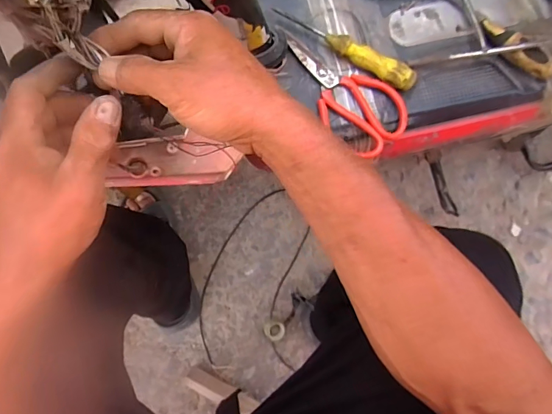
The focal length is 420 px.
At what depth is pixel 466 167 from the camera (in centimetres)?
88.4

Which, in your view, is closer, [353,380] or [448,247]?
[448,247]

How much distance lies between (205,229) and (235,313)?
0.177 m

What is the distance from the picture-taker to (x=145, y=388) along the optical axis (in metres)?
0.830

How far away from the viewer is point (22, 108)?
246 mm

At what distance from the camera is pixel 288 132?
0.835ft

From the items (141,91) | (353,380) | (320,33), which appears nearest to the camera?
(141,91)

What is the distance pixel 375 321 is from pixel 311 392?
0.507 feet

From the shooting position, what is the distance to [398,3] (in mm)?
547

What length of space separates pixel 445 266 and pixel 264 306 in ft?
1.995

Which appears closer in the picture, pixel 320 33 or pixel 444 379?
pixel 444 379

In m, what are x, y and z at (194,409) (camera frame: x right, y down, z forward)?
(-0.155, 0.377, 0.813)

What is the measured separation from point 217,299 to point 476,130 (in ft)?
1.820

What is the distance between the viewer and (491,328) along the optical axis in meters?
0.269

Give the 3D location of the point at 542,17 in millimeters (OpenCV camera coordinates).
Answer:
(355, -253, 549)

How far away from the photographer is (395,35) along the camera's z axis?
541mm

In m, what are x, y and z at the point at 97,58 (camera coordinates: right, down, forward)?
(-0.119, -0.099, 0.267)

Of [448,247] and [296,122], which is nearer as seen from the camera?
[296,122]

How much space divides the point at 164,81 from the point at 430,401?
0.270 metres

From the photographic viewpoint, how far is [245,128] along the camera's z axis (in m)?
0.258

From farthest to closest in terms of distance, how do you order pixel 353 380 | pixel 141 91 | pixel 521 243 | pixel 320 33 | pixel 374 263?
pixel 521 243 > pixel 320 33 > pixel 353 380 > pixel 374 263 > pixel 141 91

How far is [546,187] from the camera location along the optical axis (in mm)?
912

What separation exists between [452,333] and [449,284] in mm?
29
